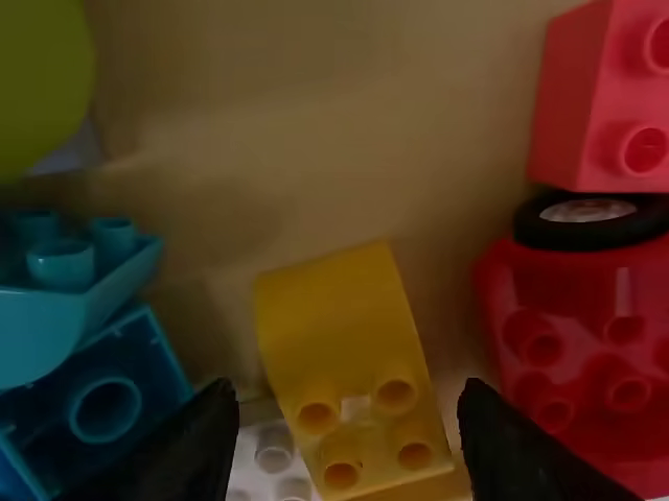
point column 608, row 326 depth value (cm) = 7.7
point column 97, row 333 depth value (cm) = 7.5
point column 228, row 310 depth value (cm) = 9.7
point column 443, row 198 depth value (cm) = 9.2
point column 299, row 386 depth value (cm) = 8.5
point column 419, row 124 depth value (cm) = 8.6
